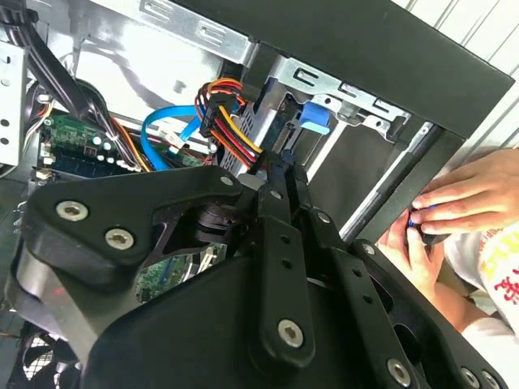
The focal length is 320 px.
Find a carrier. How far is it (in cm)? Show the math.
Position in the image: (315, 117)
Edge pixels: (312, 130), (320, 105)
Span in the image = √((320 − 312)² + (130 − 105)²) = 26 px
True span ≈ 1.4 cm
Distance = focal length × true span / span in the image = 320 × 1.4 / 26 = 17.2 cm
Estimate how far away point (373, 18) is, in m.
0.135
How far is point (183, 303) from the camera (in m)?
0.067
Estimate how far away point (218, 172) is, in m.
0.113
